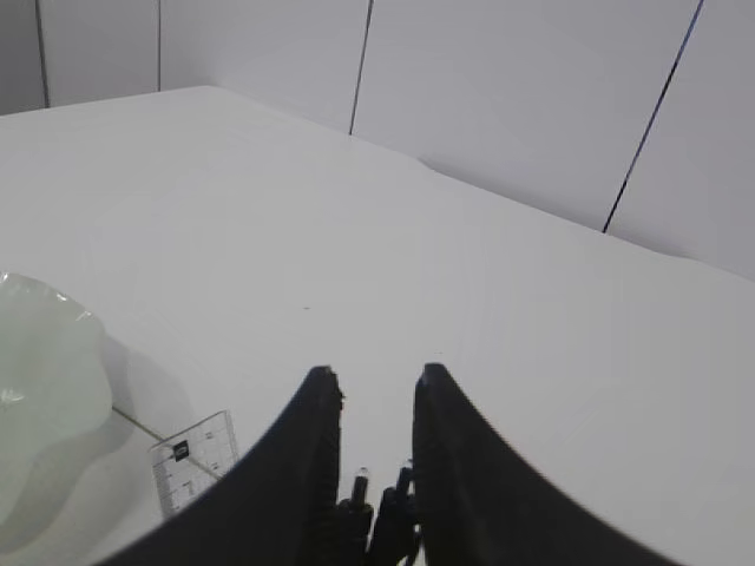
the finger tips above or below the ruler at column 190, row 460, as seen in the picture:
above
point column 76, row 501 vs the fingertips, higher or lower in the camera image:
lower
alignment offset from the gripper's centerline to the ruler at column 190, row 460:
left by 2.2 inches, down by 2.3 inches
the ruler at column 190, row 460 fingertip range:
3.6 inches
